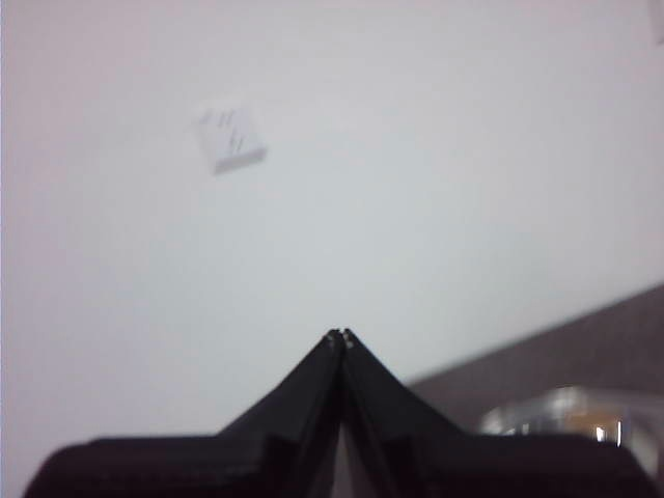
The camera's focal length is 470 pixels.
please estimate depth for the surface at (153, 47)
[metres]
0.726m from the camera.
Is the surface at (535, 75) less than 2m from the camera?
Yes.
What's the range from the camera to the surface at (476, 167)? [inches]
33.9in, roughly.
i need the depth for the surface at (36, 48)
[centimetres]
69.3cm.
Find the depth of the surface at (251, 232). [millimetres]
790mm, roughly.
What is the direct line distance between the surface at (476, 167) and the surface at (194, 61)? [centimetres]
Roughly 51.2cm.
